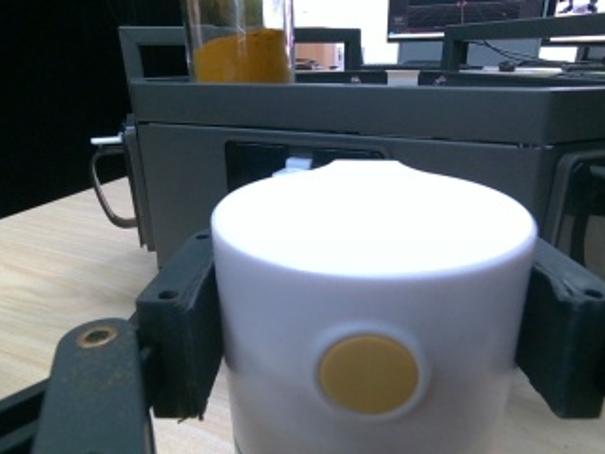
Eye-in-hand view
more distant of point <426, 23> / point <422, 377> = point <426, 23>
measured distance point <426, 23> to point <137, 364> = 193.6 cm
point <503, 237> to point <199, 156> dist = 17.5 cm
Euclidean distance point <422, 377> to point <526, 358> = 3.3 cm
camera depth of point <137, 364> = 6.3 cm
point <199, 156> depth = 21.4 cm
